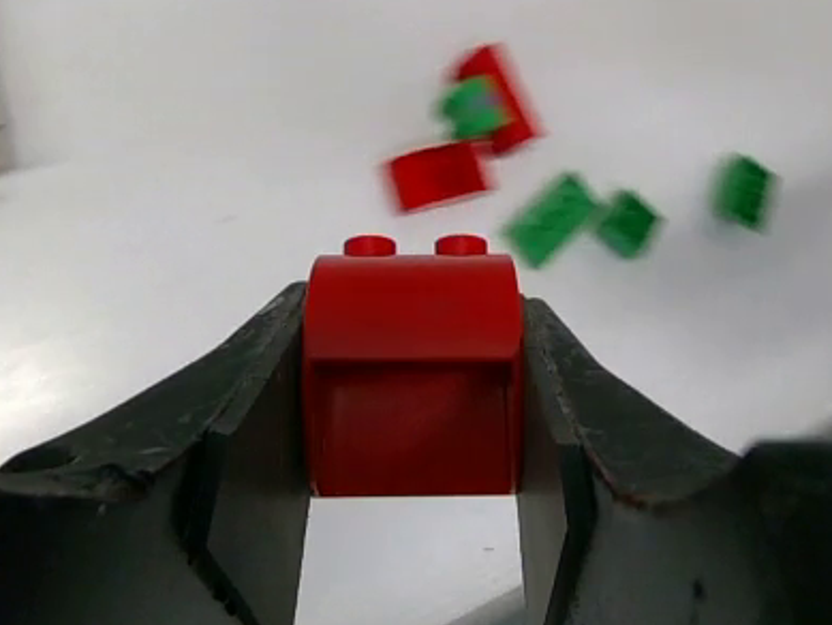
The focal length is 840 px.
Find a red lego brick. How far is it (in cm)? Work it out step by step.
Pixel: (411, 369)
Endpoints: (412, 255), (412, 495)
Size in the image = 495 - 255 = 240 px
True size: about 3.6 cm
Depth = focal length * true size / size in the image = 840 * 3.6 / 240 = 12.6 cm
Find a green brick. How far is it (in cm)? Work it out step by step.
Pixel: (629, 223)
Endpoints: (611, 250), (643, 199)
Size in the image = sqrt((643 - 611)^2 + (250 - 199)^2) = 60 px
True size: about 3.8 cm
Depth = focal length * true size / size in the image = 840 * 3.8 / 60 = 53.2 cm
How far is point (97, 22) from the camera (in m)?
0.436
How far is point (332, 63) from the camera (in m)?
0.488
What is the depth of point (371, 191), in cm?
48.0
